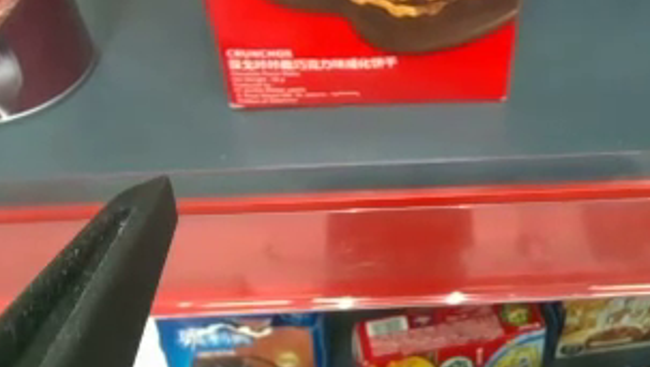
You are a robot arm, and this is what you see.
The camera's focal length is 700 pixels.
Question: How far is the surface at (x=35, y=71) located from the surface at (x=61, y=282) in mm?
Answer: around 175 mm

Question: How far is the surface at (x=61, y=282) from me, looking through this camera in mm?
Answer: around 100 mm

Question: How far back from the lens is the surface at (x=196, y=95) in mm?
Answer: around 259 mm

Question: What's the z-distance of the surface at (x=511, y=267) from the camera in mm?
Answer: around 227 mm

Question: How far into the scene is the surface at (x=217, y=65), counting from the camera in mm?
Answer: around 271 mm

